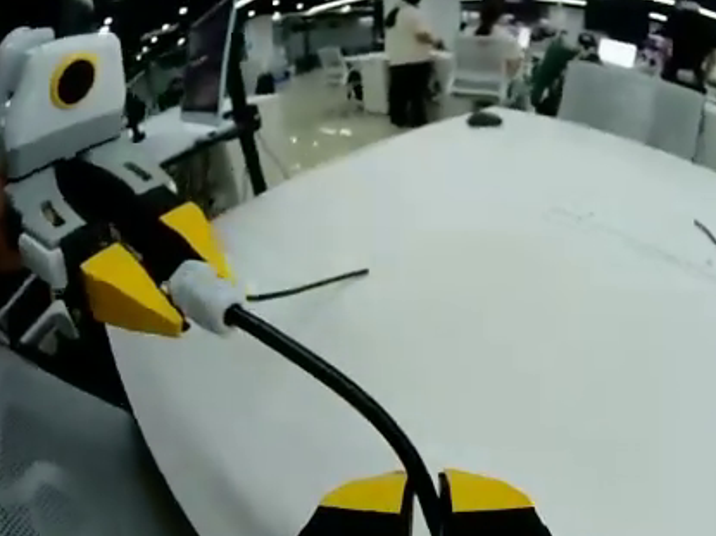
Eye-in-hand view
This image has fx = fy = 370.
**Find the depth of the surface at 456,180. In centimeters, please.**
60.4 centimeters

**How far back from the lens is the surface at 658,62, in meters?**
1.934 meters

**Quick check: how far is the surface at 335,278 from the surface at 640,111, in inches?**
39.9 inches

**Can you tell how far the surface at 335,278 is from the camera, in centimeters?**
41.6 centimeters

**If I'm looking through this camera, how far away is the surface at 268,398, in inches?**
11.7 inches

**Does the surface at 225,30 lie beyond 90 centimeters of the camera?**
no

